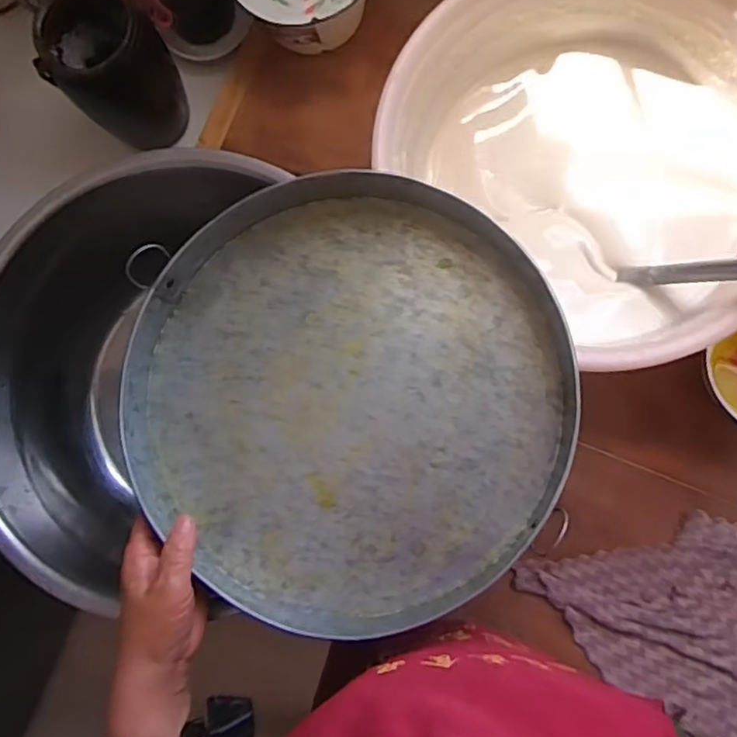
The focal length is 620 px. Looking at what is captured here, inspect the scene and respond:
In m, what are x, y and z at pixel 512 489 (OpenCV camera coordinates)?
(0.105, 0.088, 0.449)

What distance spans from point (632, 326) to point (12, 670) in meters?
1.331

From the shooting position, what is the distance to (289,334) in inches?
19.38

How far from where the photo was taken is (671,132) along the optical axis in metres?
0.556

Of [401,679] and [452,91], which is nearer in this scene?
[401,679]

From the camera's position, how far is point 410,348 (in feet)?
1.548

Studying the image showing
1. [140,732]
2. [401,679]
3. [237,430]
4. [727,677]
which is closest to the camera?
[401,679]

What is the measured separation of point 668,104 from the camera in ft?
1.828

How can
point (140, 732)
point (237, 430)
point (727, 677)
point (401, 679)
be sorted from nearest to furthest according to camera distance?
1. point (401, 679)
2. point (140, 732)
3. point (237, 430)
4. point (727, 677)

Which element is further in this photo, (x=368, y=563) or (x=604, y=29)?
(x=604, y=29)

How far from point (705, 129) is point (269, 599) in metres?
0.537

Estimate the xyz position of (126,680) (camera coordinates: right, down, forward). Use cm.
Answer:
(-15.4, 19.9, 39.4)

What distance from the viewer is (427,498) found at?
0.454 metres

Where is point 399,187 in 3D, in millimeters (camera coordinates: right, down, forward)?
(23, -132, 457)

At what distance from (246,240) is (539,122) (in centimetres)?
30.1

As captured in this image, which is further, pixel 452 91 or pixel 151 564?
pixel 452 91

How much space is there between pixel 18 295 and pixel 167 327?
6.04 inches

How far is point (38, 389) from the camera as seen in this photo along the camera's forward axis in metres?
0.580

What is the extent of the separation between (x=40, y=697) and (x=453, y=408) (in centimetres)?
147.8

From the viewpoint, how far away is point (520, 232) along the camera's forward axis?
0.577 metres

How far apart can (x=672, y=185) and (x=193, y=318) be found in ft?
1.415

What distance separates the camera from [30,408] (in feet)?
1.886

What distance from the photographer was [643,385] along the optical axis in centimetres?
56.9
